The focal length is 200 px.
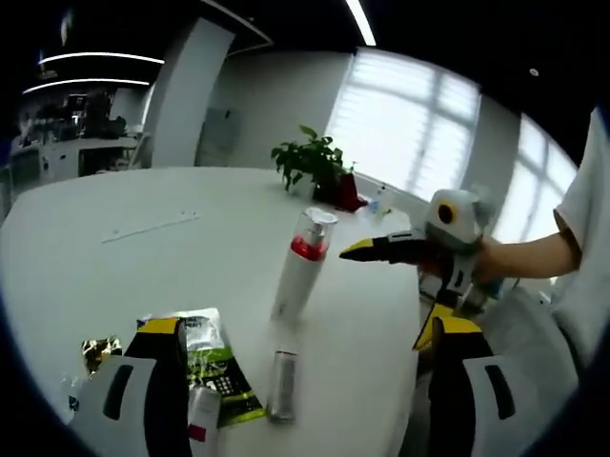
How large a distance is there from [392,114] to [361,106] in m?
0.402

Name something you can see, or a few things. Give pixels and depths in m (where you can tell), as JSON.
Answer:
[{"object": "green-and-black sachet", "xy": [213, 367], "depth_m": 0.165}, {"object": "tall white pump bottle", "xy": [299, 271], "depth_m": 0.230}, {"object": "red band", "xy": [197, 433]}, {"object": "crumpled gold wrapper", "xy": [98, 350]}, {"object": "small silvery tube", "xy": [283, 386], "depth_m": 0.153}, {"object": "white table", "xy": [115, 276]}]

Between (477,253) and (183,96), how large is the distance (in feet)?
10.001

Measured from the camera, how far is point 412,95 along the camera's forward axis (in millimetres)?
1841

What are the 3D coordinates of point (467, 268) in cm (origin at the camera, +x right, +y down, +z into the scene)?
(18.2, 4.6, 17.6)

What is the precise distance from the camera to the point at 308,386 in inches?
7.22

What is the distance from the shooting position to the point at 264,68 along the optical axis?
247.4 centimetres

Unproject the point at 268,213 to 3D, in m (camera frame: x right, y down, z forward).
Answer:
(-0.135, -0.047, 0.654)

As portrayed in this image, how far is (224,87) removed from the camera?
279.3 cm

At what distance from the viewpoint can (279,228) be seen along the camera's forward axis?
22.94 inches

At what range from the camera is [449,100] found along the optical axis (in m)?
1.635

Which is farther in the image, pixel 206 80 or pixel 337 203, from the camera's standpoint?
pixel 206 80

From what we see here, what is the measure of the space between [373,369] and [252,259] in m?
0.302

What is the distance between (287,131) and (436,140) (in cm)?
195.1

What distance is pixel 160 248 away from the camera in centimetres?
31.3

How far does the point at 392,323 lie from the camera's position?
1.075 ft

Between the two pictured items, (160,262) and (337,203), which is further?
(337,203)

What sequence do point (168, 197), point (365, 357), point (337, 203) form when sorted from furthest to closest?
point (337, 203), point (168, 197), point (365, 357)
